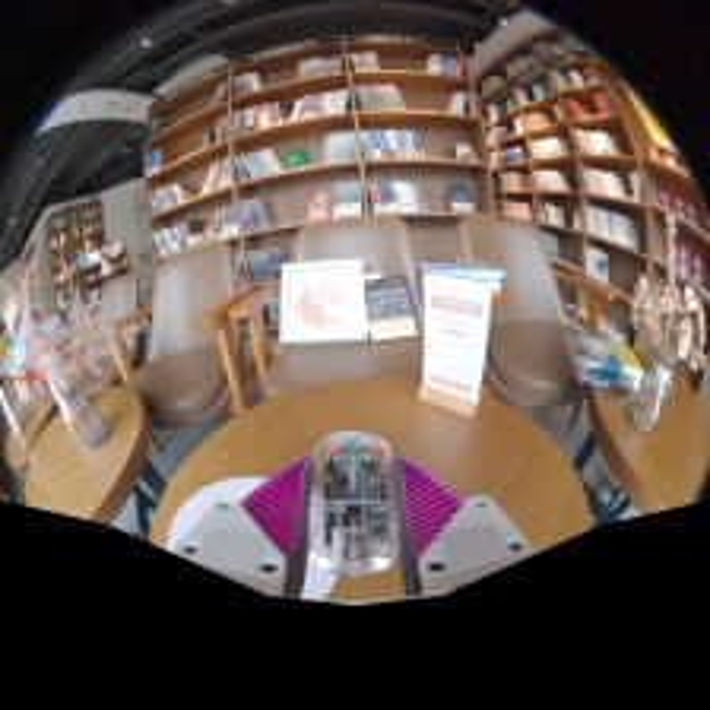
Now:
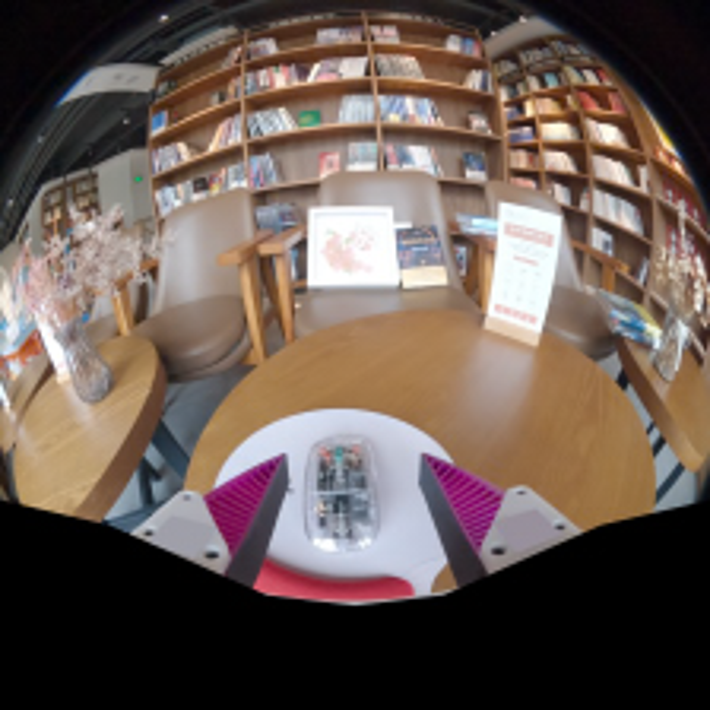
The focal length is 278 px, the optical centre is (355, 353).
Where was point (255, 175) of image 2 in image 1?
[245, 220]
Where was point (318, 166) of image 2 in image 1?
[307, 207]
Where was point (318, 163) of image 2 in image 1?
[307, 204]
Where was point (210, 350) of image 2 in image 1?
[193, 402]
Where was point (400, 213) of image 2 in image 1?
[372, 264]
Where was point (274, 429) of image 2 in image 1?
[214, 489]
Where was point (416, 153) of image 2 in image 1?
[400, 190]
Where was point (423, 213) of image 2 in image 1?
[394, 262]
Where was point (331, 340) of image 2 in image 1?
[274, 411]
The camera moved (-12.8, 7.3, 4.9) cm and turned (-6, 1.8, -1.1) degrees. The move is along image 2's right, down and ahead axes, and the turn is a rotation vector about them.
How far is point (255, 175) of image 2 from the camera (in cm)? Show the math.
Match in image 1: (245, 220)
Lens distortion: too large to triangulate
Depth by eye ≈ 152.0 cm
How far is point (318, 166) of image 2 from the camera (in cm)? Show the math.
Match in image 1: (307, 207)
Lens distortion: too large to triangulate
Depth by eye ≈ 171.4 cm
